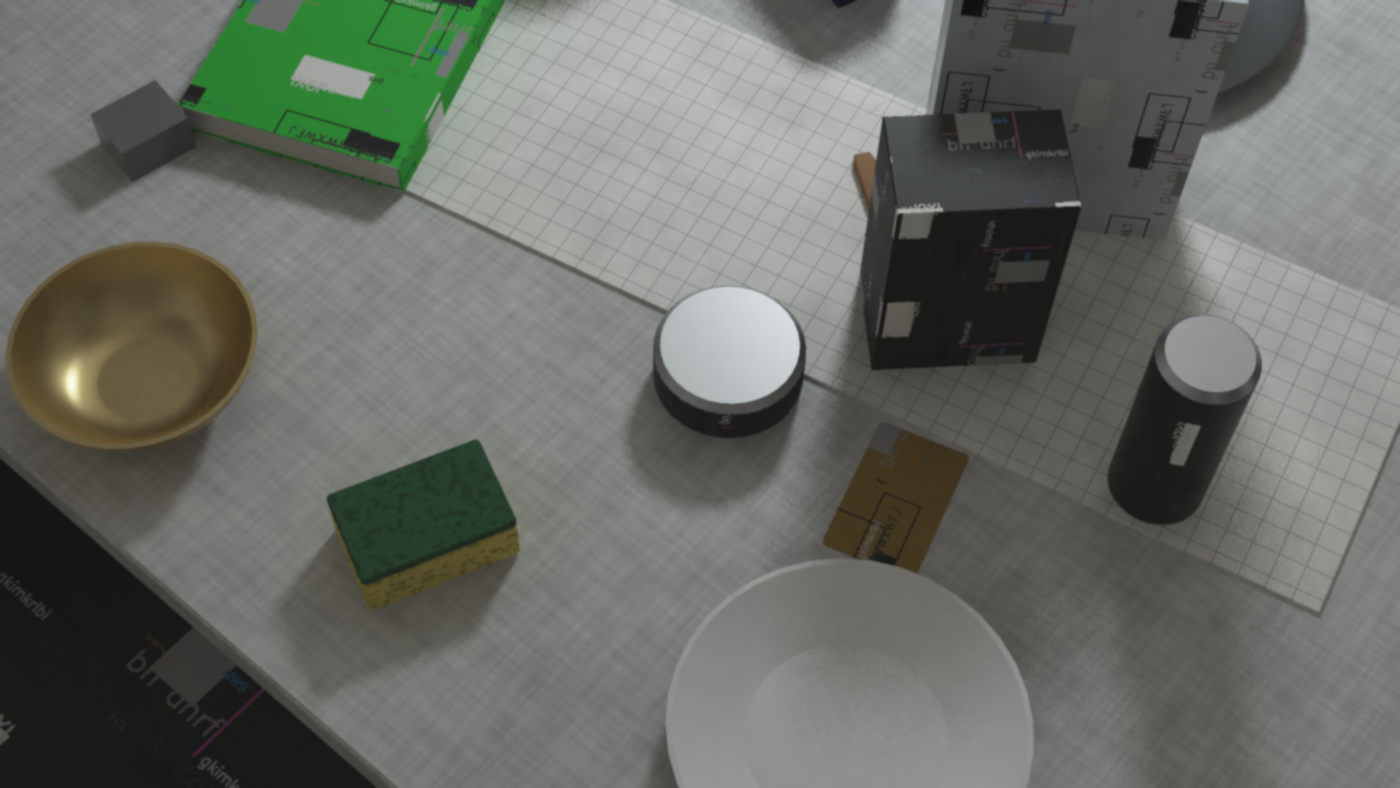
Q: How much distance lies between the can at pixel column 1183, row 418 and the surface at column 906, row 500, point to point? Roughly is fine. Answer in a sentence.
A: The distance of the can at pixel column 1183, row 418 from the surface at column 906, row 500 is about 0.17 m.
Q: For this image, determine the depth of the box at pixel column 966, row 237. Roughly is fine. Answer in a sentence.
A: The distance between the lens and the box at pixel column 966, row 237 is 1.05 m.
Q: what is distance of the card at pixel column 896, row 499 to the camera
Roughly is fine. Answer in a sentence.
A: The camera's distance to the card at pixel column 896, row 499 comes out to 1.11 m.
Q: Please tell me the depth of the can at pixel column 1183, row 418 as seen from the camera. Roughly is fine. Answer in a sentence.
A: The depth of the can at pixel column 1183, row 418 is 1.01 m.
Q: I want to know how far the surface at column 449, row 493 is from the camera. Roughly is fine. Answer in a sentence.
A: The picture puts the surface at column 449, row 493 at a depth of 1.07 m.
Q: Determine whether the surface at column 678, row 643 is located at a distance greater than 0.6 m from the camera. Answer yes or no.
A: Yes
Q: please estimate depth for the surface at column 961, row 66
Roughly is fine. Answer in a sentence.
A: Measured from the camera, the surface at column 961, row 66 is 1.10 m away.
